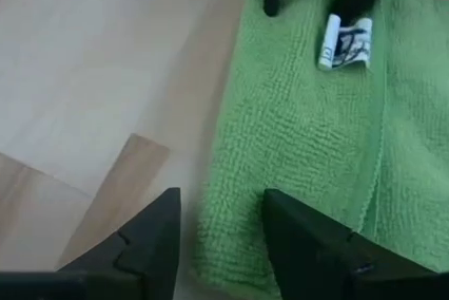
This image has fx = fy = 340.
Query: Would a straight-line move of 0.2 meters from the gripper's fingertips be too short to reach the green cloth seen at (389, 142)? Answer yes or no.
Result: No.
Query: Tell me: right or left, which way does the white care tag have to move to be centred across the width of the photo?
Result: left
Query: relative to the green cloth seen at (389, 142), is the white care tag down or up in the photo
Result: up
